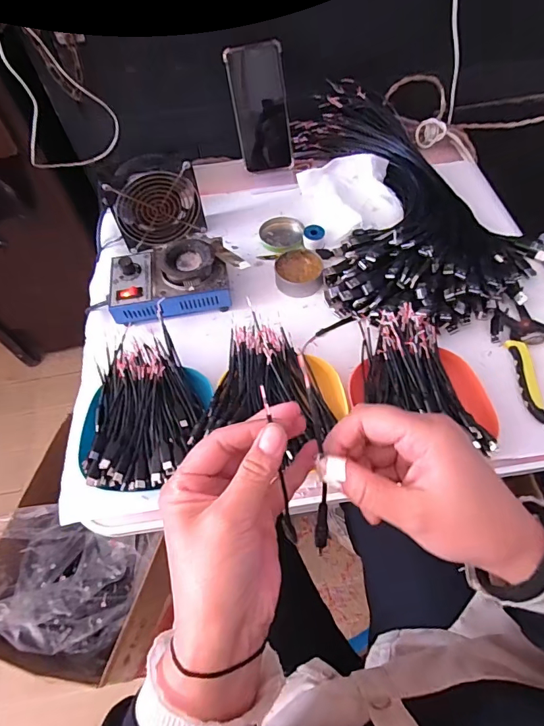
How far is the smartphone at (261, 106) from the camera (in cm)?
64.8
